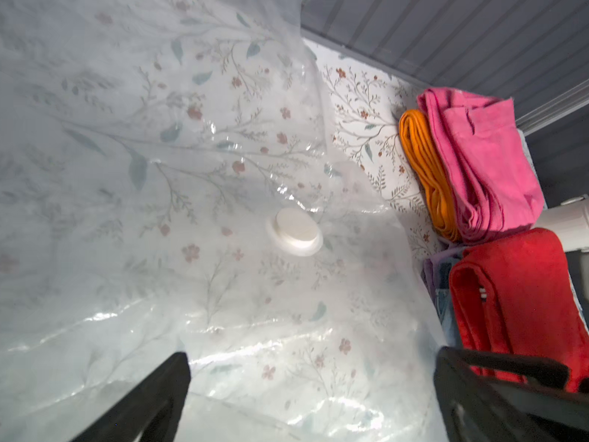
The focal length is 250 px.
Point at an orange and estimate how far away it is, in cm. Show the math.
Location: (425, 174)
Endpoints: (406, 111), (454, 242)
Apparent size = sqrt((454 - 406)^2 + (242 - 111)^2) = 140 px
Actual size: about 21.6 cm
Depth = focal length * actual size / apparent size = 250 * 21.6 / 140 = 38.6 cm
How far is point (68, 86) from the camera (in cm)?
23.6
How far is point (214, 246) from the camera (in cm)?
25.6
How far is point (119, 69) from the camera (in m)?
0.261
